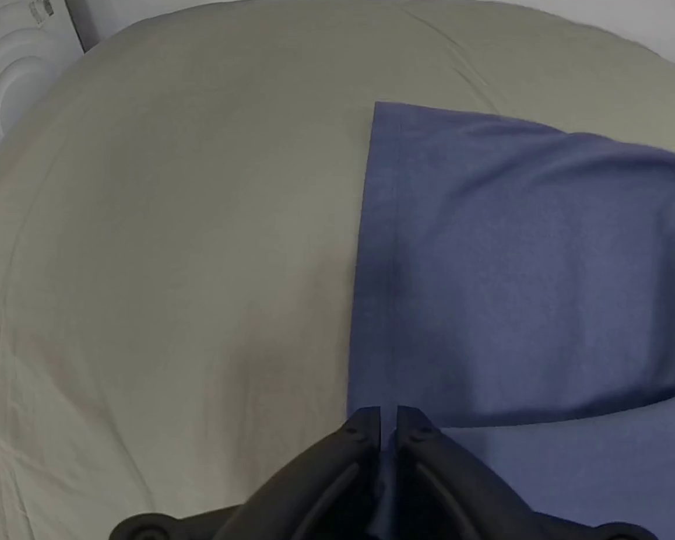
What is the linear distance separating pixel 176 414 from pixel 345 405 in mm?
79

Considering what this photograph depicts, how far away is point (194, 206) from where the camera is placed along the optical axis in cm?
20.0

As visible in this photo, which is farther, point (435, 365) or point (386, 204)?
point (386, 204)

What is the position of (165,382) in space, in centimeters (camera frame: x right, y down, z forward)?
(-8.5, 5.3, 14.2)

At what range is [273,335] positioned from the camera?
15.0cm

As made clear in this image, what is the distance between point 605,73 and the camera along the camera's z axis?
0.992ft

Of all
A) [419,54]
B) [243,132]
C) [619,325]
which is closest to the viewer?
[619,325]

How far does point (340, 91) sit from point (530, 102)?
6.84 inches

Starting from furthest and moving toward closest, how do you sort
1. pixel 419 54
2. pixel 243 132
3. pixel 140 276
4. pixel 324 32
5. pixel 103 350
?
pixel 324 32 > pixel 419 54 > pixel 243 132 > pixel 140 276 > pixel 103 350

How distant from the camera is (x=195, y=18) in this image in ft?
1.770

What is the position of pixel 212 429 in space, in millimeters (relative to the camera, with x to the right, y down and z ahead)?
(-57, 68, 129)

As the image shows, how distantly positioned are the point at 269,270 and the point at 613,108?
382 millimetres

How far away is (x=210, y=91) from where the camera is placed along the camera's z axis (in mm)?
290

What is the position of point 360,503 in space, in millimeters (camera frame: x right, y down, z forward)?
(4, 64, 76)

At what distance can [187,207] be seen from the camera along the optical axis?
0.201 m

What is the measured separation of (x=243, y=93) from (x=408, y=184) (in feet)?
0.650

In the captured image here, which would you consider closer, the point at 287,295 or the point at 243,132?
the point at 287,295

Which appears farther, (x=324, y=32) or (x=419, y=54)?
(x=324, y=32)

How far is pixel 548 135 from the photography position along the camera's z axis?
0.194 metres

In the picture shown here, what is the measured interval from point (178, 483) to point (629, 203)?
0.315 m

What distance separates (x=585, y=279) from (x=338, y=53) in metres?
0.325

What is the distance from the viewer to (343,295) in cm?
15.6

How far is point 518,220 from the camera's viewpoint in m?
0.168
